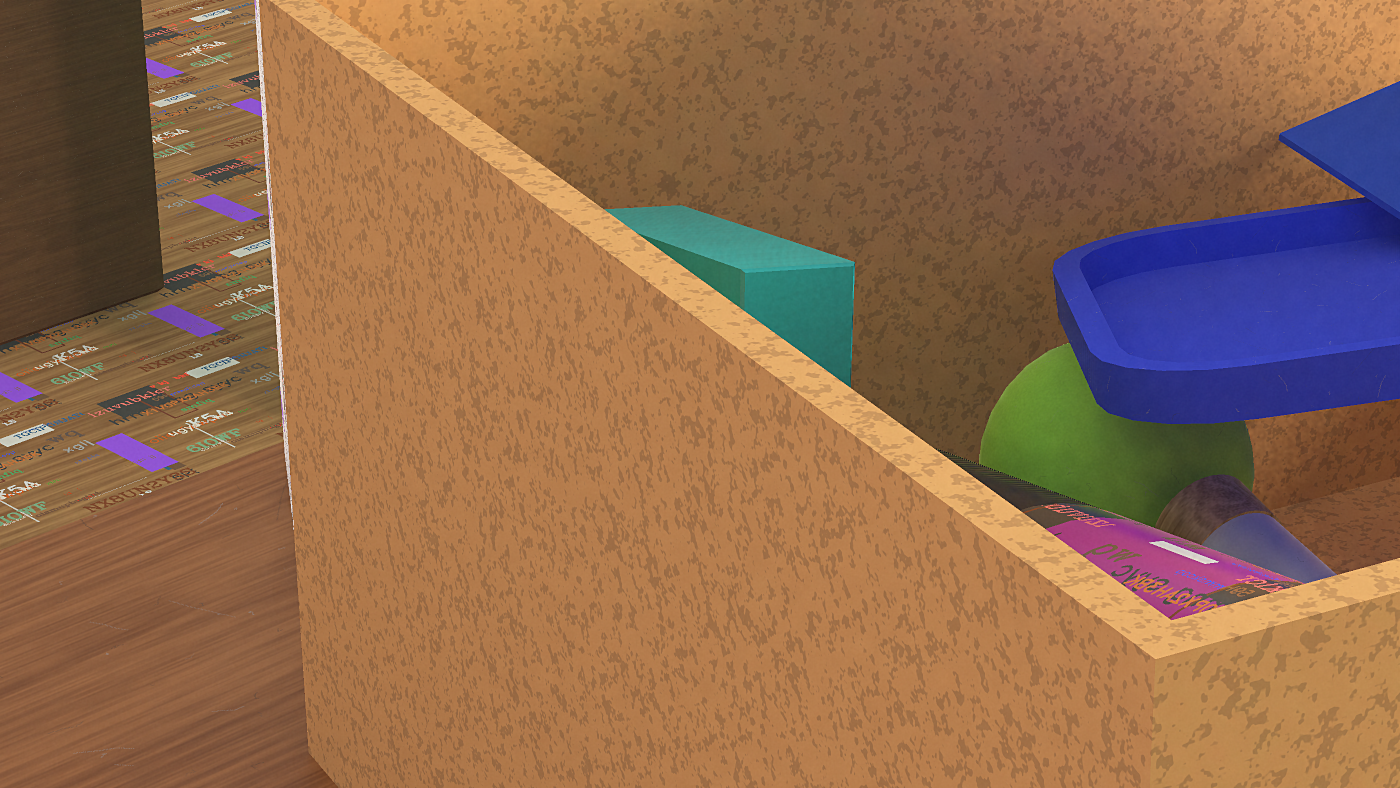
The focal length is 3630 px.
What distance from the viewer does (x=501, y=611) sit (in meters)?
0.850

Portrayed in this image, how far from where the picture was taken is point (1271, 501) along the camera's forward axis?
1.127 metres

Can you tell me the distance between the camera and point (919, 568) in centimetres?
65.8

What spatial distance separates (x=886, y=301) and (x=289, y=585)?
207 mm

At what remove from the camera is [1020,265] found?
104.7cm

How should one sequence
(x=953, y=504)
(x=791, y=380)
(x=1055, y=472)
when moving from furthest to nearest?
(x=1055, y=472), (x=791, y=380), (x=953, y=504)

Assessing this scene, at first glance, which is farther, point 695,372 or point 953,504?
point 695,372

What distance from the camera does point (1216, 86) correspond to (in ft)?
3.467

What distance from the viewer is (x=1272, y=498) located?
1.127 m

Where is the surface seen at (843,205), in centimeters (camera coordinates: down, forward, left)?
(-5.2, 101.0, -4.0)

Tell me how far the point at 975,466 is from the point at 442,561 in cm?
13.1

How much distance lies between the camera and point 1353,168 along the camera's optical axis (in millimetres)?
1024

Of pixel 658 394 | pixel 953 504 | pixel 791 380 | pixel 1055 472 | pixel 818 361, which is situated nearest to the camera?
pixel 953 504

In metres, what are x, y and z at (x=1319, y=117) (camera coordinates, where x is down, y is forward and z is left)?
(-0.079, 1.045, -0.178)

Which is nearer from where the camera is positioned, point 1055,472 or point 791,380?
point 791,380

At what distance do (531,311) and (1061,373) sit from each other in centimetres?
21.8

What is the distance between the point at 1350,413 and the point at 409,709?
0.352 metres

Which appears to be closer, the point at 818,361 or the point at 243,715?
the point at 818,361

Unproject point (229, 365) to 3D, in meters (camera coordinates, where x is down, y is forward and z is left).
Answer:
(-0.022, 2.812, 0.364)

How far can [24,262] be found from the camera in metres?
2.842

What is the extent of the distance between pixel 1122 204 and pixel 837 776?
15.18 inches

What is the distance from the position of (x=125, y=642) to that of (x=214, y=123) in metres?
2.283

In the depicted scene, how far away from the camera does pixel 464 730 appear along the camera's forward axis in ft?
2.918
